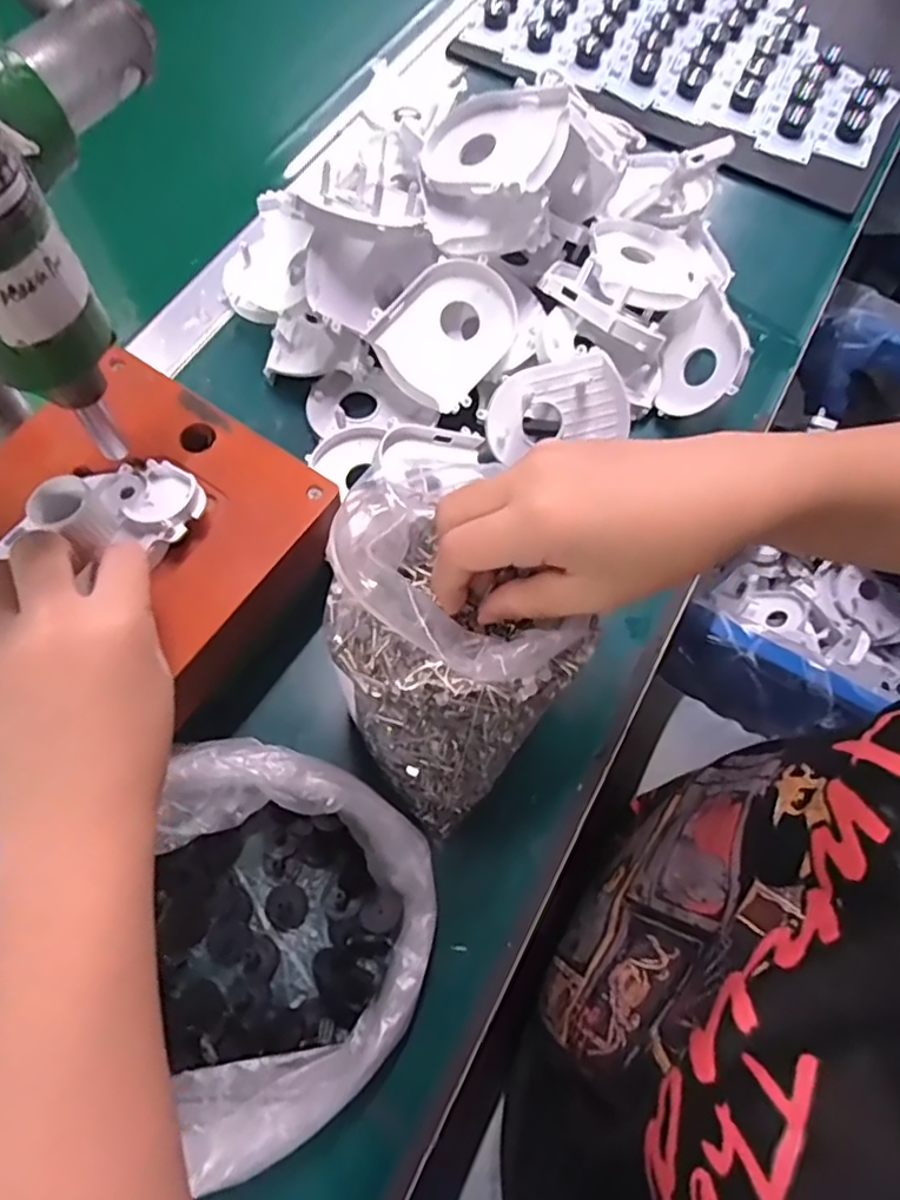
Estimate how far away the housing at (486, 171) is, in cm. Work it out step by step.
Edge pixels: (498, 90), (498, 256)
Real span ≈ 10.0 cm
Span in pixels = 256 - 90 = 166 px
Focal length ≈ 690 px
Distance from the camera = focal length * real span / span in pixels = 690 * 10.0 / 166 = 41.6 cm
